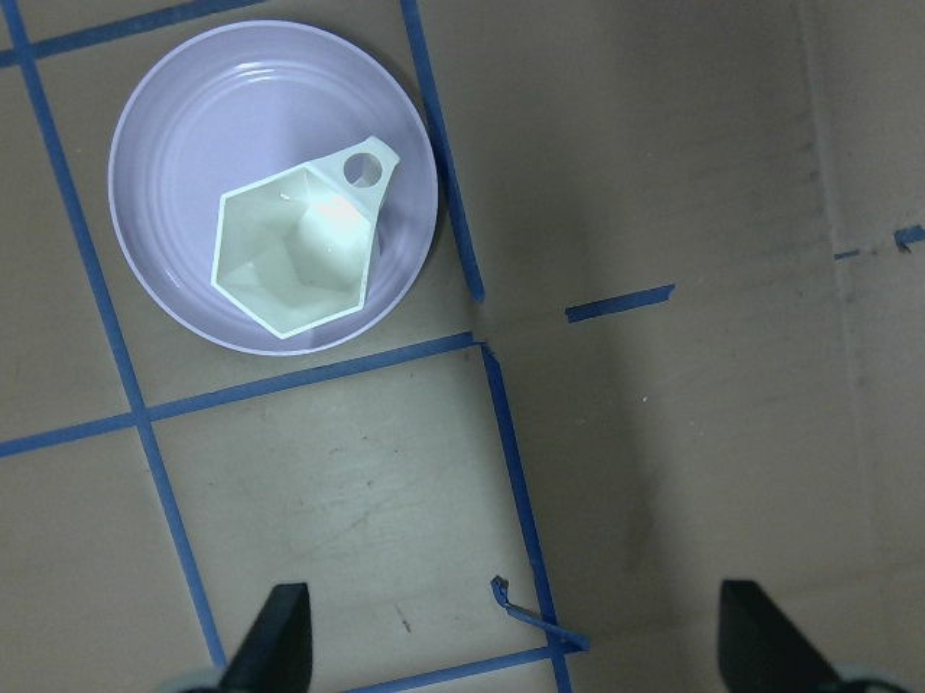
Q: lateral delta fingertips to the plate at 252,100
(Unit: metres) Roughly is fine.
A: left 0.15
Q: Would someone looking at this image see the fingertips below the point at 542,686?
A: no
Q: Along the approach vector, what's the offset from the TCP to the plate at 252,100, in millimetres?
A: 277
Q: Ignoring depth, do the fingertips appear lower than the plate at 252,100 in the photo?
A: yes
